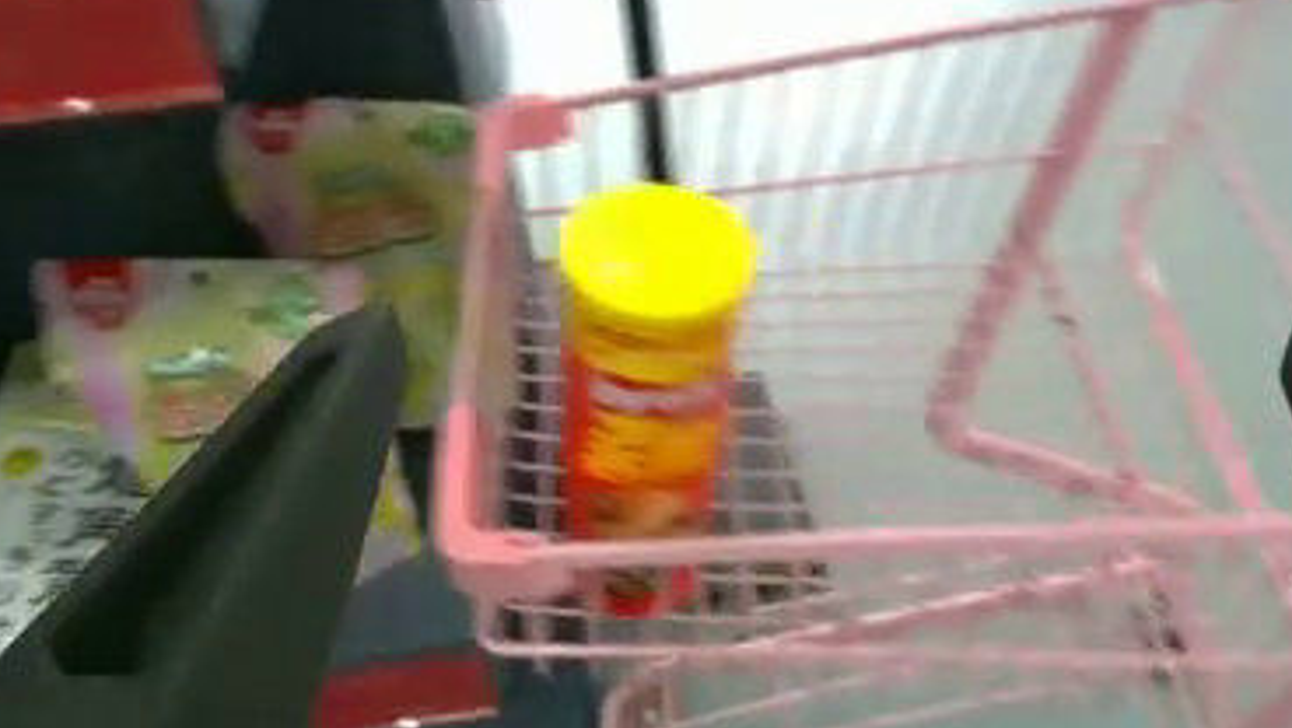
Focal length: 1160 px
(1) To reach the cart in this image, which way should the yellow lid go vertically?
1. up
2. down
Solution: 2.
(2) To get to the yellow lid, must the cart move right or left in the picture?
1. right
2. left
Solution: 2.
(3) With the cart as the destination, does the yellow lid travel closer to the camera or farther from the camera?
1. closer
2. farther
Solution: 2.
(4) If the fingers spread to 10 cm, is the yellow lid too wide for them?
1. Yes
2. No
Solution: 2.
